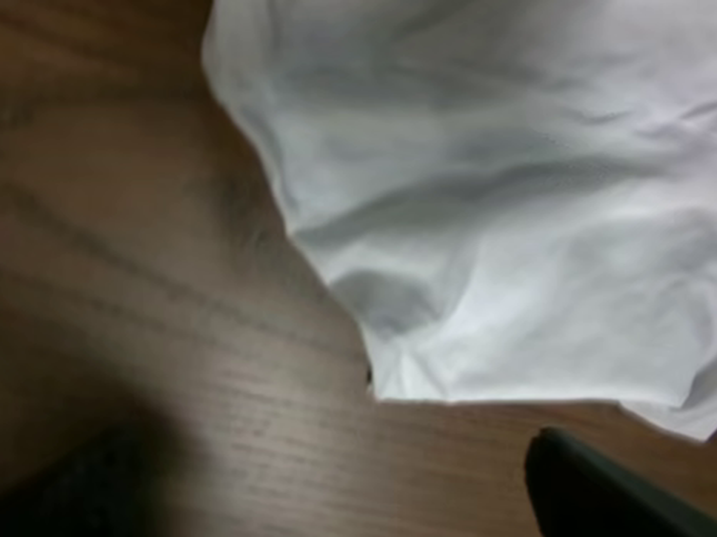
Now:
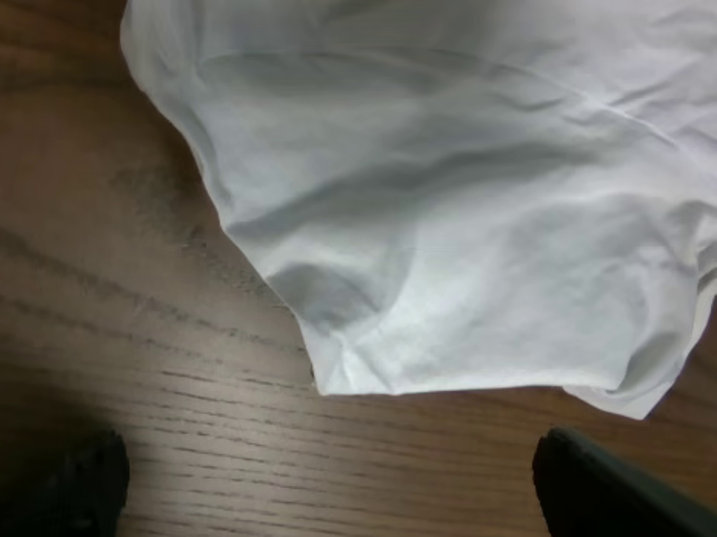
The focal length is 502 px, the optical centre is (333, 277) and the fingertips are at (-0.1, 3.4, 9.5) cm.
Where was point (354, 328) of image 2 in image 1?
[414, 335]
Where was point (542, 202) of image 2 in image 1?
[605, 215]
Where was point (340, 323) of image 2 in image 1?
[401, 330]
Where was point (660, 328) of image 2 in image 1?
out of view
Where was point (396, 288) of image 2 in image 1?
[456, 297]
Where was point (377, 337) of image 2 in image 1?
[436, 345]
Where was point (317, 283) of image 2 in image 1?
[379, 290]
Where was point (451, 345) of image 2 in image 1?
[509, 356]
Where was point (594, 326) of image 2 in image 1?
[656, 343]
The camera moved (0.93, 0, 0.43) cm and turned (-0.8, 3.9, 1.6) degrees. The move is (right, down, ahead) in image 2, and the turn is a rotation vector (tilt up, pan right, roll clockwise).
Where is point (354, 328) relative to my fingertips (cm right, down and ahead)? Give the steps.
Match in image 1: (414, 335)
Lens distortion: small
With the camera's turn undone = (414, 335) rotated by (0.8, -3.9, -1.6) degrees = (381, 326)
Parallax in x = 381 - 354 = 27 px
Pixels from centre = 381 - 333 = 48 px
Depth = (focal length × move right - pixels from centre × move ahead) / parallax = (502 × 0.93 - 48 × 0.43) / 27 = (466.86 - 20.64) / 27 = 446.22 / 27 = 16.5 cm
Right of the camera = (x - centre x) × depth / focal length = (354 - 333) × 16.5 / 502 = 0.7 cm
Down from the camera = (y - centre y) × depth / focal length = (328 - 277) × 16.5 / 502 = 1.7 cm
From the fingertips = (right, down, depth) - fingertips = (0.7, 1.7, 16.5) - (-0.1, 3.4, 9.5) = (0.8, -1.7, 7.0) cm
Would closing now pinch that exact spot? no
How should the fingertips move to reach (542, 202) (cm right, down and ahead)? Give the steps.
Match in image 1: (605, 215)
Lens distortion: small, but the parallax is too slight for a reliable depth
Depth ≈ 17.8 cm
Right of the camera = (x - centre x) × depth / focal length = (542 - 333) × 17.8 / 502 = 7.4 cm
Down from the camera = (y - centre y) × depth / focal length = (202 - 277) × 17.8 / 502 = -2.7 cm
From the fingertips = (right, down, depth) - fingertips = (7.4, -2.7, 17.8) - (-0.1, 3.4, 9.5) = (7.5, -6.1, 8.3) cm
Would closing now pinch that exact spot? no
